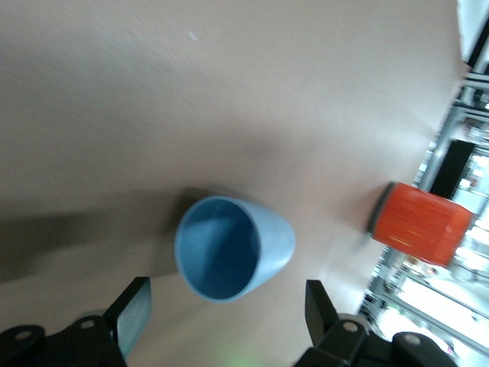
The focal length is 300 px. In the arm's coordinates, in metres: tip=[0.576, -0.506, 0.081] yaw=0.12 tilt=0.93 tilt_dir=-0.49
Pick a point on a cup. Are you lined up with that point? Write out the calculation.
Cup: pixel (229, 248)
Spot straight below the gripper: (146, 233)
Gap right in the picture ≈ 0.070 m
Gap up in the picture ≈ -0.060 m
Picture right, in the arm's axes = (cos(yaw), sin(yaw)) = (cos(0.12), sin(0.12)) = (0.993, 0.120)
Picture up, in the arm's axes = (-sin(yaw), cos(yaw)) = (-0.120, 0.993)
Move = gap right × picture right + gap up × picture up = 0.070 × (0.993, 0.120) + (-0.060) × (-0.120, 0.993) = (0.077, -0.051) m
New position = tip + move = (0.576, -0.506) + (0.077, -0.051) = (0.653, -0.557) m
Length of the move = √(0.077² + (-0.051)²) = 0.092 m
Lined up (within 0.02 m)? 0.092 ≥ 0.02, so no
